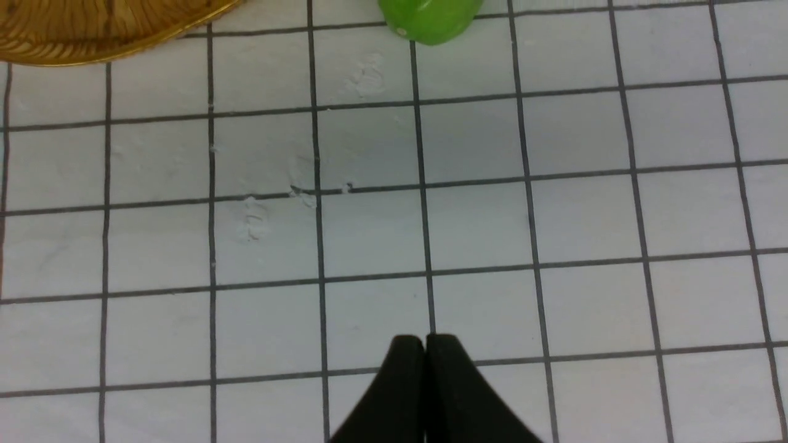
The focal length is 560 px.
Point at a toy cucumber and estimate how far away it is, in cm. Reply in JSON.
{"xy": [428, 20], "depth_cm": 23.7}
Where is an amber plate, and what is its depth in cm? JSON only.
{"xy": [58, 32], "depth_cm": 26.5}
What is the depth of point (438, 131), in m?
0.262
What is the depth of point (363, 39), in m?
0.269
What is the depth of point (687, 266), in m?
0.253
